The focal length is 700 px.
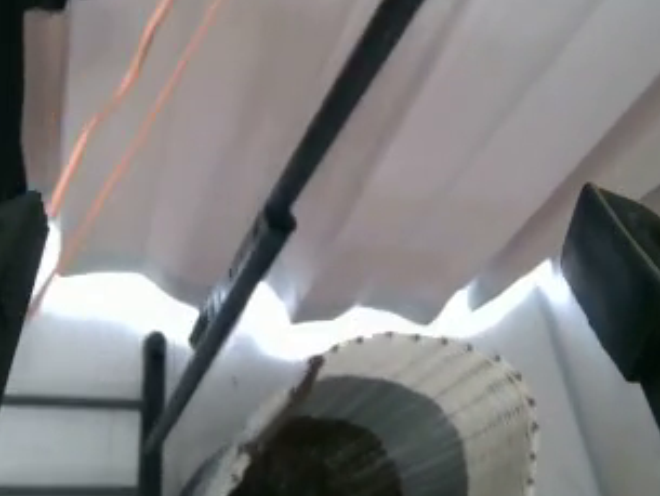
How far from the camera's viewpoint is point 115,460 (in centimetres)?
110.7

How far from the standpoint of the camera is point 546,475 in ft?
4.66

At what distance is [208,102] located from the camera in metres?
0.90

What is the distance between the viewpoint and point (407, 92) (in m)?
0.90

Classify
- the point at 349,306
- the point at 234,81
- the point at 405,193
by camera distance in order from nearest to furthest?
the point at 234,81
the point at 405,193
the point at 349,306

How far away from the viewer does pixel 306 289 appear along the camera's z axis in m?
1.27

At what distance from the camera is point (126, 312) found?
1.21m

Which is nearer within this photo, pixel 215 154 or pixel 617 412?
pixel 215 154

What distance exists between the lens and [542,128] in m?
0.98

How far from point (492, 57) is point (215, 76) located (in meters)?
0.34

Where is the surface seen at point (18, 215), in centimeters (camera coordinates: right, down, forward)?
(-7.2, -0.8, 15.5)

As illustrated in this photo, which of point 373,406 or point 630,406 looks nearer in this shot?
point 373,406

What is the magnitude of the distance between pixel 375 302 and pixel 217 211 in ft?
1.32

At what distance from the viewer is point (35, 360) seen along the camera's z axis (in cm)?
111.9

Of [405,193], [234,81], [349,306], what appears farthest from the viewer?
[349,306]

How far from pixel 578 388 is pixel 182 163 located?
98.8 cm

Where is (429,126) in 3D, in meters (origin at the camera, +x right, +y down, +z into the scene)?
(0.131, -0.165, 0.960)

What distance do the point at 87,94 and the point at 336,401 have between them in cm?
56.8

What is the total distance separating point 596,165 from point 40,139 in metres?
0.83

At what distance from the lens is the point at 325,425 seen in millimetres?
1144

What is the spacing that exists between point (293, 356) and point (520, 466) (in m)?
0.52

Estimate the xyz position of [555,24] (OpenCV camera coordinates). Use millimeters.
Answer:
(255, -257, 823)

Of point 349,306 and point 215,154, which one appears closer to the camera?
point 215,154
